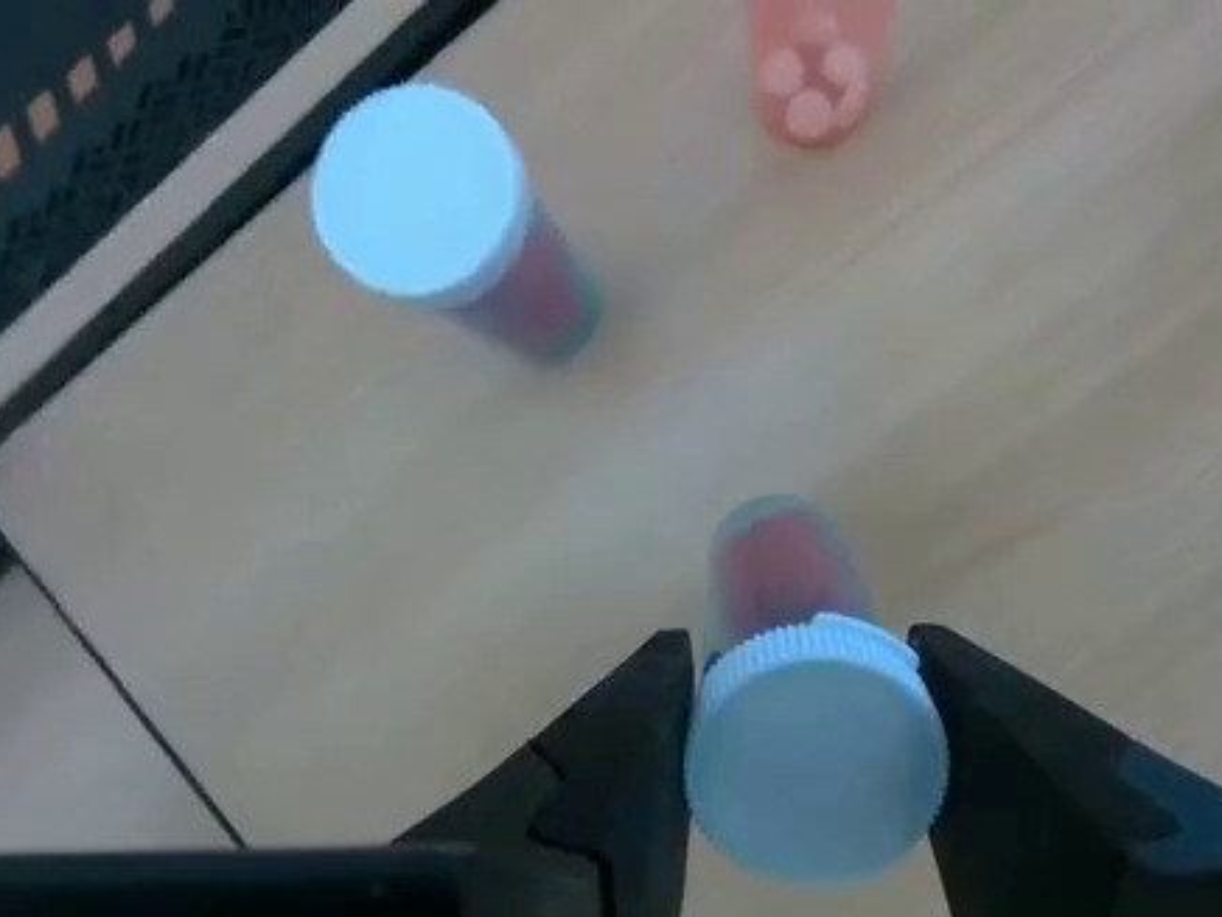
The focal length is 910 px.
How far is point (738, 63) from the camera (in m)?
0.163
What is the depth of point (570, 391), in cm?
16.6
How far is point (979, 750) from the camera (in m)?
0.081
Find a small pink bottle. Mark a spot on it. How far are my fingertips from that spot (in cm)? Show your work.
Where the fingertips would meet: pixel (795, 673), depth ≈ 11.0 cm
Small pink bottle: pixel (819, 85), depth ≈ 16.0 cm
Forward = object depth - fingertip depth = 16.0 - 11.0 = 5.0 cm
Right of the fingertips ≈ 0.9 cm
Down from the fingertips ≈ -9.5 cm
Total distance = √(forward² + right² + down²) = √(5.0² + 0.9² + (-9.5)²) = 10.8 cm
